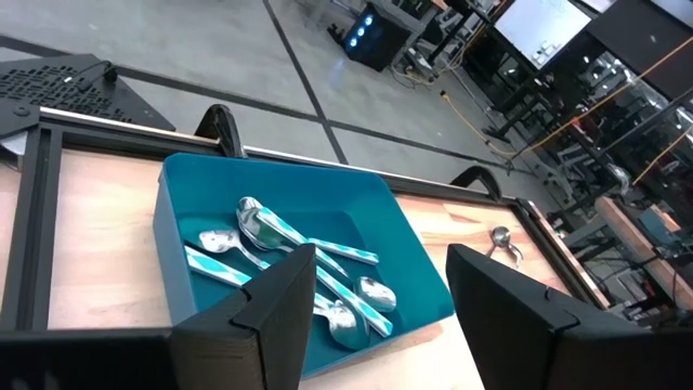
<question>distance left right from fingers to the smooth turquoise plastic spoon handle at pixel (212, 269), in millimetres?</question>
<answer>124 millimetres to the left</answer>
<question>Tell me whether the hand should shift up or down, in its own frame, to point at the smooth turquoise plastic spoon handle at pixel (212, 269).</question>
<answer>Down</answer>
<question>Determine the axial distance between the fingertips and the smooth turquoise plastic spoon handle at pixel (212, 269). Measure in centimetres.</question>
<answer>About 15.5 centimetres</answer>
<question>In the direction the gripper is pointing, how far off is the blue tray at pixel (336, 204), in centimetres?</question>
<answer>About 30.6 centimetres</answer>
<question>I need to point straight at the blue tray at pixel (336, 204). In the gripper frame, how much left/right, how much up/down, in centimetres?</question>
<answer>2.8 centimetres to the left and 9.8 centimetres down</answer>
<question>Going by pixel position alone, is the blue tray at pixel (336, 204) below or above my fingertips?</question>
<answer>Above</answer>
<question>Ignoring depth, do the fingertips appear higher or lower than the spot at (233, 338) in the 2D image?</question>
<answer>Higher</answer>
